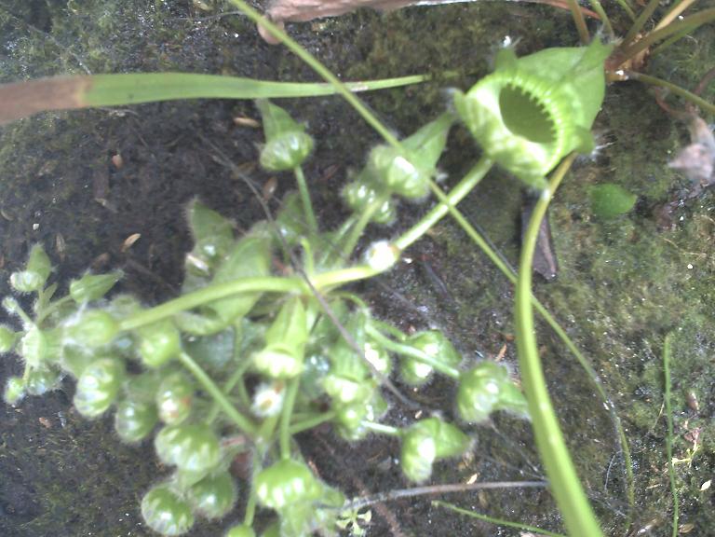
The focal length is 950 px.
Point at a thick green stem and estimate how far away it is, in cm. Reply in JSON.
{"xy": [212, 296], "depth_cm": 7.6}
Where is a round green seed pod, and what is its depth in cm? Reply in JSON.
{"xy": [286, 485], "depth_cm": 7.7}
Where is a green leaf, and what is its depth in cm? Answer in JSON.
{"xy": [93, 286], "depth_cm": 9.1}
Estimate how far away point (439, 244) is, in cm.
10.3
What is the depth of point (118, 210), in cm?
10.3
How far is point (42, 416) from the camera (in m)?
0.109
